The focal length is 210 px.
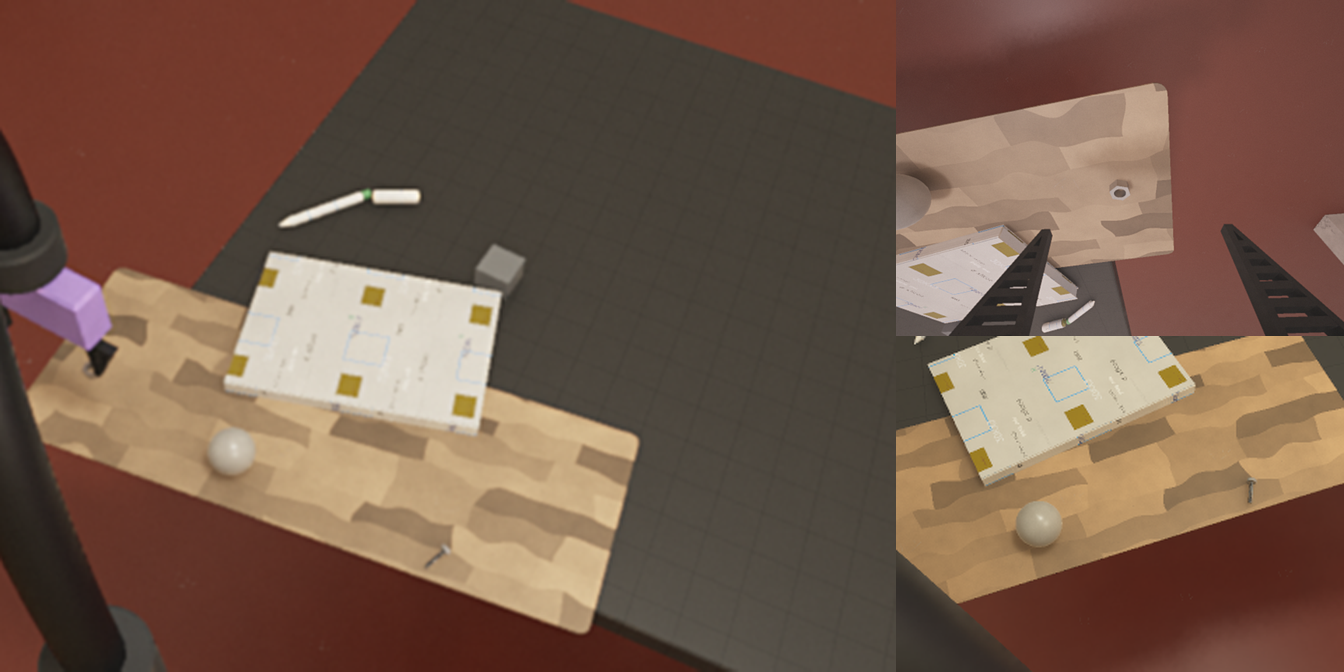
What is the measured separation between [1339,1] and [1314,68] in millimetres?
212

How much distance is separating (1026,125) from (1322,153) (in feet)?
4.897

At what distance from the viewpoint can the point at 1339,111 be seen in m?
0.975

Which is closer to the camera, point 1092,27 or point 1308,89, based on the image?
point 1092,27

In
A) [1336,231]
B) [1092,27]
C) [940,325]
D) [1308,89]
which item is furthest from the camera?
[1336,231]

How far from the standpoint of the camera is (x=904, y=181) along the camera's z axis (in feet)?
0.513

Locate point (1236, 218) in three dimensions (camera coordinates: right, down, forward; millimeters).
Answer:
(789, 347, 1452)

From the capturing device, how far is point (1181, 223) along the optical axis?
146.1 centimetres

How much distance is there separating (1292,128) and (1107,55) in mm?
928

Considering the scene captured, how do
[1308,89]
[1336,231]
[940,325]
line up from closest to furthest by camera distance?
[940,325]
[1308,89]
[1336,231]

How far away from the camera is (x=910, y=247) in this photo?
0.780ft

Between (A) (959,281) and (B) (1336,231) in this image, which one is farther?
(B) (1336,231)

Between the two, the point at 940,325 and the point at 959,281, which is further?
the point at 940,325

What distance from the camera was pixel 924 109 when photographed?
0.898 meters

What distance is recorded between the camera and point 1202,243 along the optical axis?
1634 millimetres

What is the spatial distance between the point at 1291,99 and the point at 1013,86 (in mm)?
1176

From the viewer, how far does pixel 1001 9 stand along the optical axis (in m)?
0.699

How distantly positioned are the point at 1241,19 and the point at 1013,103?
0.920 meters

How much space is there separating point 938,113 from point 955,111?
7.7cm

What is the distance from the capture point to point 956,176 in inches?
6.91

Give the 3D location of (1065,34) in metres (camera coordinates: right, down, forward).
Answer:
(-0.190, -0.469, 0.749)

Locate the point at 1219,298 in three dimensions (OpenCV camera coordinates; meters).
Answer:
(1.089, 1.438, 2.345)

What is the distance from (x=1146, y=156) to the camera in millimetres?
169
